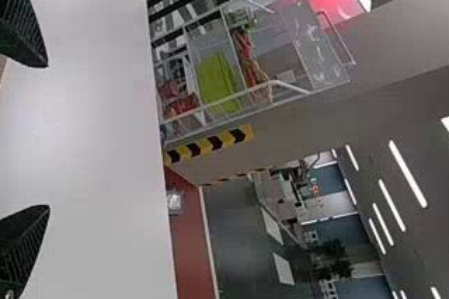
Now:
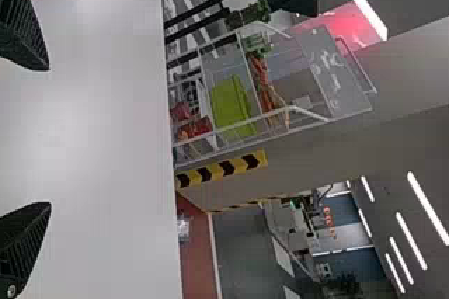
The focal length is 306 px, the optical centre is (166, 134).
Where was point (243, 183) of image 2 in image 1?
[231, 156]
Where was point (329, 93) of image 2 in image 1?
[311, 66]
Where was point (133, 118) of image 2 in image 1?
[122, 96]
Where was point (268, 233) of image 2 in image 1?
[258, 205]
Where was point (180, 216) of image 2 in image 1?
[171, 190]
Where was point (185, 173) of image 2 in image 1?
[175, 149]
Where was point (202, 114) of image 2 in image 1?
[189, 91]
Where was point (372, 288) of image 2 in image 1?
[356, 251]
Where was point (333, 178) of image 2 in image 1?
[316, 148]
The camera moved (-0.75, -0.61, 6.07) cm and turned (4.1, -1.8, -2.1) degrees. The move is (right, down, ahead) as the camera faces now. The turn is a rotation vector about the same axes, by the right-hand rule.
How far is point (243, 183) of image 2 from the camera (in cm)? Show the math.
Same point in image 1: (231, 156)
Lens distortion: small
With the camera's turn undone = (231, 156) rotated by (-4.1, 1.8, 2.1) degrees = (240, 181)
Parallax in x = 240 - 243 = -3 px, too small to triangulate
Estimated depth: about 260.1 cm
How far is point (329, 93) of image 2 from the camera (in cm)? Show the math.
Same point in image 1: (311, 66)
Lens distortion: small
With the camera's turn undone = (311, 66) rotated by (-4.1, 1.8, 2.1) degrees = (323, 93)
Parallax in x = 323 - 329 = -6 px, too small to triangulate
Estimated depth: about 176.4 cm
